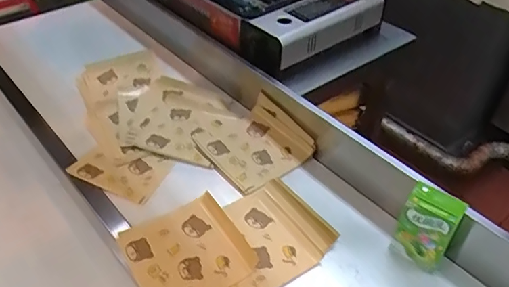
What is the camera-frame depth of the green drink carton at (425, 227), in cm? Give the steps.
Edges: (445, 192), (411, 260)
Real size across the view ≈ 9.7 cm
Size in pixels = sqrt((445 - 411)^2 + (260 - 192)^2) = 76 px
Focal length ≈ 470 px
Depth = focal length * real size / size in pixels = 470 * 9.7 / 76 = 60.0 cm
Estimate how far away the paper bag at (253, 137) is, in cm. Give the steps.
Edges: (201, 111), (270, 181)
Real size across the view ≈ 16.7 cm
Size in pixels = sqrt((270 - 201)^2 + (181 - 111)^2) = 98 px
Depth = focal length * real size / size in pixels = 470 * 16.7 / 98 = 80.1 cm
